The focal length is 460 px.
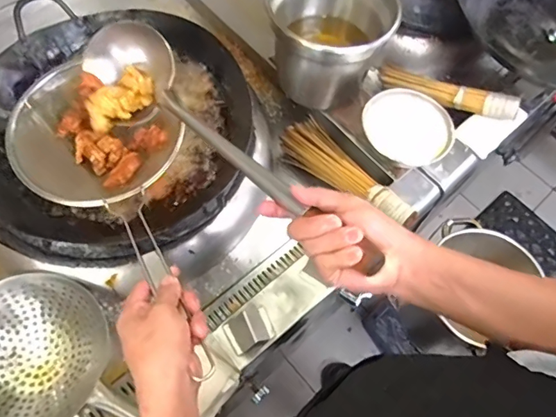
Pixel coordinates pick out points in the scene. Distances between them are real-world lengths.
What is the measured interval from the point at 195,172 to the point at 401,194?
1.295 feet

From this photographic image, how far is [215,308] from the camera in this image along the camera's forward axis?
814 millimetres

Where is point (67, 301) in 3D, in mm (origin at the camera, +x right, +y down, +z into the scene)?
(-327, 144, 744)

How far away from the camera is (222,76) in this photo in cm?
77.2

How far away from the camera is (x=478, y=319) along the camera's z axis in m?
0.427

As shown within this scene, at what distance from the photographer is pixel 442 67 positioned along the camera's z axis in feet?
3.227

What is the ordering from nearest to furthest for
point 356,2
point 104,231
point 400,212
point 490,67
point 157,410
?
point 157,410 < point 104,231 < point 400,212 < point 356,2 < point 490,67

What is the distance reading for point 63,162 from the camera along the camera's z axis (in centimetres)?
65.3

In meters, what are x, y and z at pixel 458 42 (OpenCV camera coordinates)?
(0.389, -0.358, 0.956)

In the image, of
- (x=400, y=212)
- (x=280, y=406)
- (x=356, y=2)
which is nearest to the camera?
(x=400, y=212)

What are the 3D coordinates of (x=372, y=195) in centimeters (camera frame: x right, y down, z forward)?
(16.7, -2.3, 80.4)

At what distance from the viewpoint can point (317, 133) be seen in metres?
0.883

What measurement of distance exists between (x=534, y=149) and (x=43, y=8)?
166.0 centimetres

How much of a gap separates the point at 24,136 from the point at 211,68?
1.010ft

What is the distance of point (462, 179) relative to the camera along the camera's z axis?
2.872ft

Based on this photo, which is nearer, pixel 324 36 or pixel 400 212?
pixel 400 212

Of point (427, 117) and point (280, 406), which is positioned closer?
point (427, 117)

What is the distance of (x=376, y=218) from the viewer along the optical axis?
0.438 m

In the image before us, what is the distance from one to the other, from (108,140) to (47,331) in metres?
0.330

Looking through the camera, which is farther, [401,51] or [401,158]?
[401,51]

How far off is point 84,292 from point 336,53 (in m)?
0.547

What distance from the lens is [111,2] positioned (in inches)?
44.53

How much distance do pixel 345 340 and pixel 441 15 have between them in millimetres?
965
